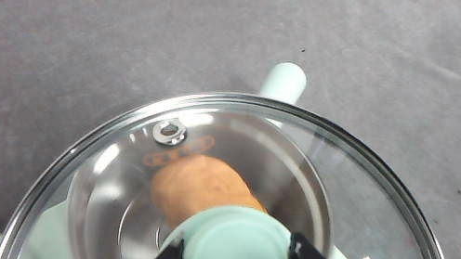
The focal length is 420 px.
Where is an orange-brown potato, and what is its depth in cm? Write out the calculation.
Location: (196, 183)
Edges: (151, 197), (243, 180)
Size in the image = √((243 - 151)² + (197 - 180)²) = 94 px
True size ≈ 3.9 cm
Distance = focal length × true size / size in the image = 420 × 3.9 / 94 = 17.4 cm
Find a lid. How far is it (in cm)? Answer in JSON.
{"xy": [171, 160], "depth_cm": 18.2}
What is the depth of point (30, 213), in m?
0.15
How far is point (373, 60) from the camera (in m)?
0.55
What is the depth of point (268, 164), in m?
0.19
